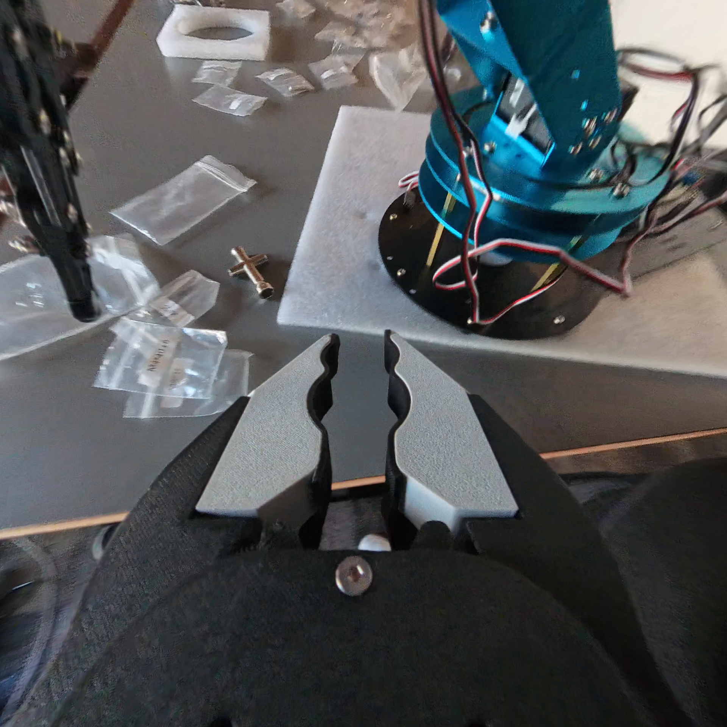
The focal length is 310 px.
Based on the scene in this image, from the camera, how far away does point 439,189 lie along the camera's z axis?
0.166m

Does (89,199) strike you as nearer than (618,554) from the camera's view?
No

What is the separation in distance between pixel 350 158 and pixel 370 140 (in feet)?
0.120

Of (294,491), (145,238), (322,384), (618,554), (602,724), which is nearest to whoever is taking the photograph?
(602,724)

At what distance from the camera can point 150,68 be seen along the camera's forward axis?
0.340 metres

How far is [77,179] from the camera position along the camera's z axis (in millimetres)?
245

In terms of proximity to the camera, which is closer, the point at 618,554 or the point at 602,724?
the point at 602,724

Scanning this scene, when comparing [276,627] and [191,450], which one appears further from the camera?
[191,450]

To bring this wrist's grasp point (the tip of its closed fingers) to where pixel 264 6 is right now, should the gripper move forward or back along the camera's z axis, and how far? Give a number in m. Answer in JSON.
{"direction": "forward", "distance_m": 0.300}

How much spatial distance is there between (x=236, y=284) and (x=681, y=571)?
0.936 ft

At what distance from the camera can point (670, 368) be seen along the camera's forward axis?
7.37 inches

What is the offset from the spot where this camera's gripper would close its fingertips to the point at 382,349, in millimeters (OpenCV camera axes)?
(12, 6, 33)

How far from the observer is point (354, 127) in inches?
11.78

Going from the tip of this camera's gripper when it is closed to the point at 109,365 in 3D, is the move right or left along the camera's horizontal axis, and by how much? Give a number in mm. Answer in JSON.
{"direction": "left", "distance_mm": 136}

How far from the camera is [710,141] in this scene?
3.291 ft

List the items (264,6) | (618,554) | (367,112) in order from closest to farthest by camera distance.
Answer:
1. (618,554)
2. (367,112)
3. (264,6)

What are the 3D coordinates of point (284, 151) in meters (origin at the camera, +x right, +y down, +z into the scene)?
(-0.072, -0.195, 0.280)

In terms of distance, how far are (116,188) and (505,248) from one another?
294 mm

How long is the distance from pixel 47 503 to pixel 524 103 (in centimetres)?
28.6

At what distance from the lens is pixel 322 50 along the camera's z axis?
392mm

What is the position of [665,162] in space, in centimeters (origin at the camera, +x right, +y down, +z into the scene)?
(13.9, -9.2, 14.0)

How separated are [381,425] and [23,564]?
148.5 centimetres

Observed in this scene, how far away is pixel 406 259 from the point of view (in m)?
0.209

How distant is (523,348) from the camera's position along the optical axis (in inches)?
7.47

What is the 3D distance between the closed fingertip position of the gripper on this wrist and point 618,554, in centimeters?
17.3

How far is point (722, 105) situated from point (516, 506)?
0.594 meters

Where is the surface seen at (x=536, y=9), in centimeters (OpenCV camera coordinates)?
(4.8, -9.8, 8.4)
